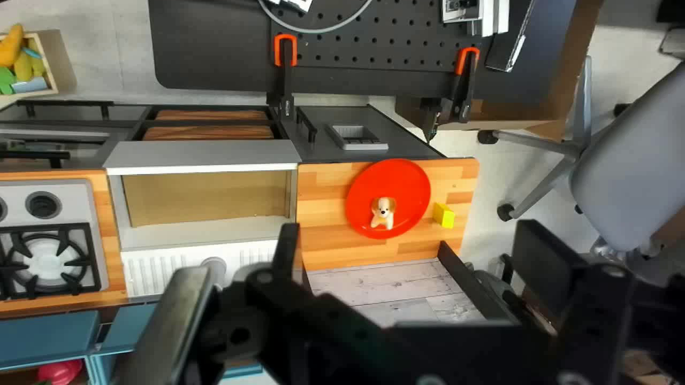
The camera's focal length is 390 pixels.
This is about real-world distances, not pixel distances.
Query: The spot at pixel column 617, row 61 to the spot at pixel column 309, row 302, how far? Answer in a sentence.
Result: My estimate is 189 cm.
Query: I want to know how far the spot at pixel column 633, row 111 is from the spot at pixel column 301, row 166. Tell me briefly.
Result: 95 cm or so.
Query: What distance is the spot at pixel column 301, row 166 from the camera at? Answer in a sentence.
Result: It's about 73 cm away.
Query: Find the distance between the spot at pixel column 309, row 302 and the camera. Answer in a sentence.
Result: I'd say 9 cm.
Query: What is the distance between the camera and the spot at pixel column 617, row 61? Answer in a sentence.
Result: Its depth is about 154 cm.
